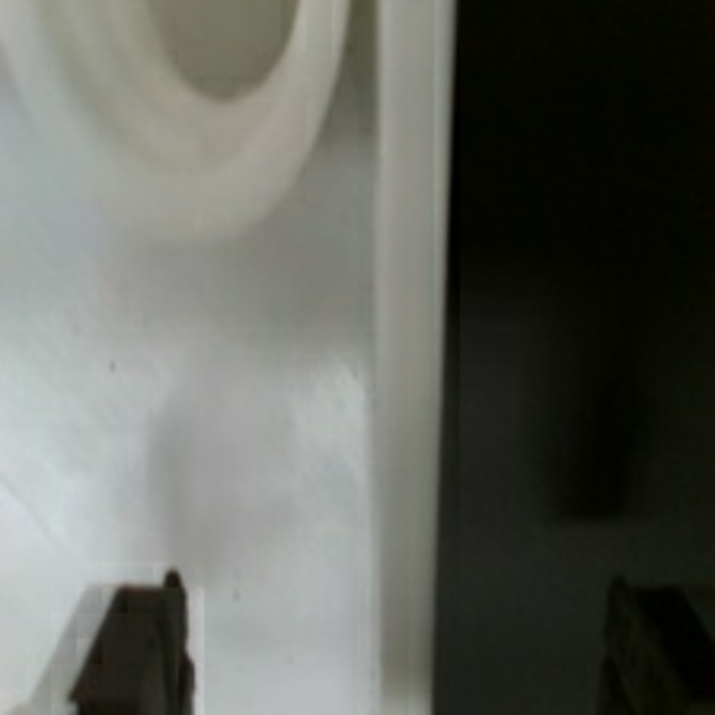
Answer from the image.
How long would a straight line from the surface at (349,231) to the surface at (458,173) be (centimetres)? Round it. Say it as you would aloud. Two centimetres.
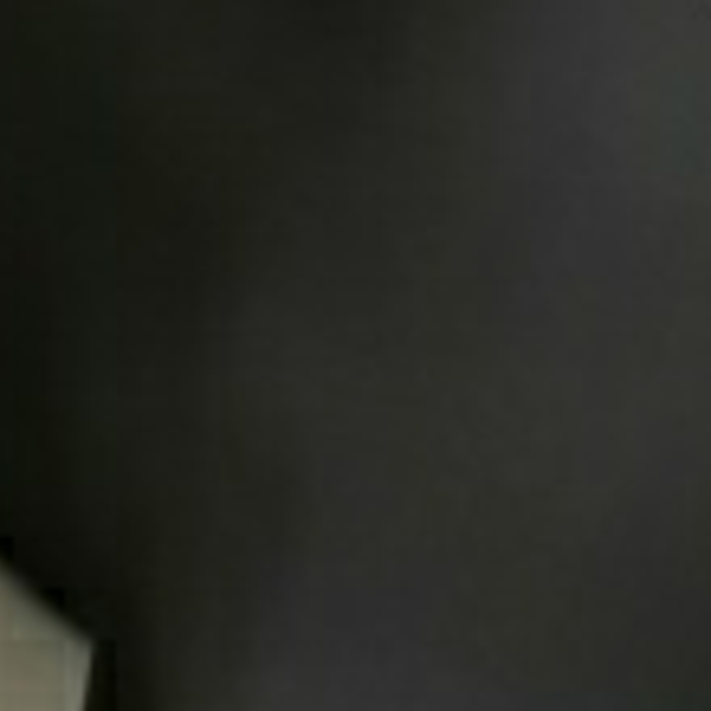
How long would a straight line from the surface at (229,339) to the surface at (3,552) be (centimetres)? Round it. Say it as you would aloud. Four centimetres.
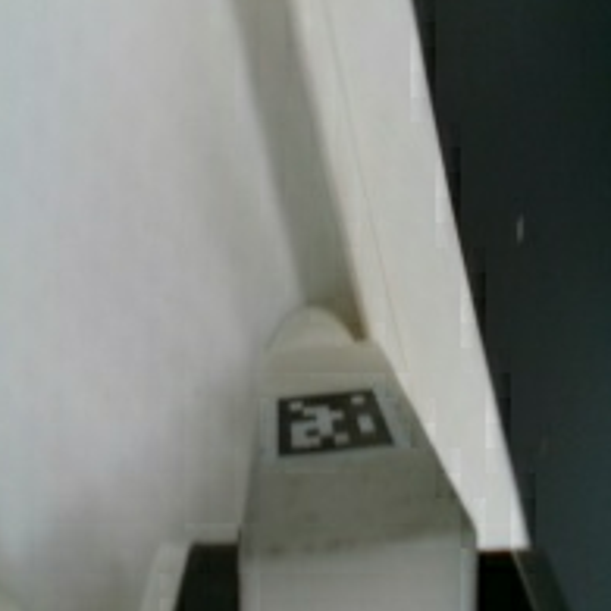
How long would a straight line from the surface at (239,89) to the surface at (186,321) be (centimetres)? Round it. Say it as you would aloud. Four centimetres.
